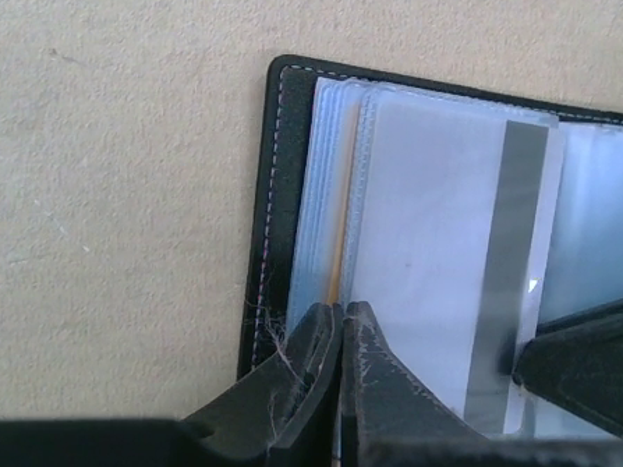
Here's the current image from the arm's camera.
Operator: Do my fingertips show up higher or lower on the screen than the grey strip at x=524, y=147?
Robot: lower
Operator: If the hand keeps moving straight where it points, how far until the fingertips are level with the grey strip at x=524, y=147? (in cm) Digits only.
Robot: 4.3
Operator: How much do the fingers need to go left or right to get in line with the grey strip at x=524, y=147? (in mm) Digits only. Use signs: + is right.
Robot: 49
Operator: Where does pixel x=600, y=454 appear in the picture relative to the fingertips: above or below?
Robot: below
